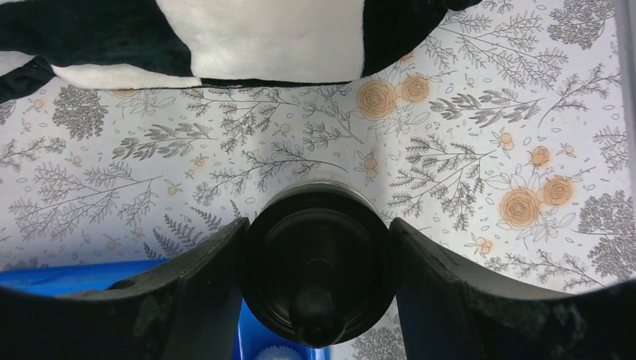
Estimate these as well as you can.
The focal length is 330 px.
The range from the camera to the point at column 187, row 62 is 0.276 m.
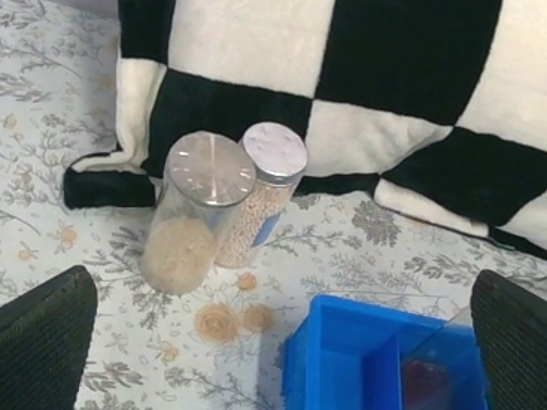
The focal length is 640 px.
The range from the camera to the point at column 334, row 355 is 0.599 m.
